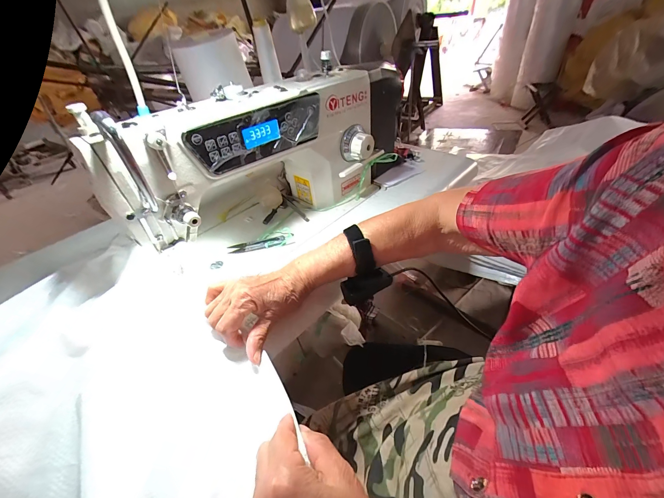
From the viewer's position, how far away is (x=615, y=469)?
0.162 metres

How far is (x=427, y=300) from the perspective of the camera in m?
1.154

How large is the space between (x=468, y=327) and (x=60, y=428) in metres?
1.099

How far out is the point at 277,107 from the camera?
0.388 meters

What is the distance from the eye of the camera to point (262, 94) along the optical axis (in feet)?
1.306

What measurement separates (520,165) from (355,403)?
888 millimetres

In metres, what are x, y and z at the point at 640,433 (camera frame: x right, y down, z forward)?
(0.173, 0.104, 0.161)

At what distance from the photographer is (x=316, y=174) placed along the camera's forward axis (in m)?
0.501

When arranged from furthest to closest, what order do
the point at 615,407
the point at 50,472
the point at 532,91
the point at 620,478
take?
the point at 532,91
the point at 50,472
the point at 615,407
the point at 620,478

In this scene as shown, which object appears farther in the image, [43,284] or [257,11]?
[257,11]

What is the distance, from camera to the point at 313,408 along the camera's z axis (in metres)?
0.858

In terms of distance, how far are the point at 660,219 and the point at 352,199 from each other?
0.430 m

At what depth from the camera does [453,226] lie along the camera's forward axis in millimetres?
342

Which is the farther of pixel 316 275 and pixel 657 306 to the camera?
pixel 316 275

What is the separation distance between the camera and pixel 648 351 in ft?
0.557

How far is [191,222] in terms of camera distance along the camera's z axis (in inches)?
13.63

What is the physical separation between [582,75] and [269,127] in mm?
2706

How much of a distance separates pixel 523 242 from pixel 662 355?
126 millimetres

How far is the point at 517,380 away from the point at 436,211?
7.68 inches

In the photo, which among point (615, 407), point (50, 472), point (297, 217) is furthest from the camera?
point (297, 217)

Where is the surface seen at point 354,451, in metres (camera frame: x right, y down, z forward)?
(0.033, 0.298, 0.424)

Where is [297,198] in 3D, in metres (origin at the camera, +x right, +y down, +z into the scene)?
(-0.068, -0.100, 0.575)

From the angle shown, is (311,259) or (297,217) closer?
(311,259)
